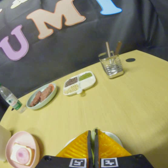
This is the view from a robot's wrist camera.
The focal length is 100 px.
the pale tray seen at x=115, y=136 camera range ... 17.6 centimetres
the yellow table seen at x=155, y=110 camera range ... 19.0 centimetres
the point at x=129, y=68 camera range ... 43.1 centimetres
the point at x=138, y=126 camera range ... 17.8 centimetres
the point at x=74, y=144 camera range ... 9.7 centimetres
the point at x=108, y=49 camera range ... 44.5 centimetres
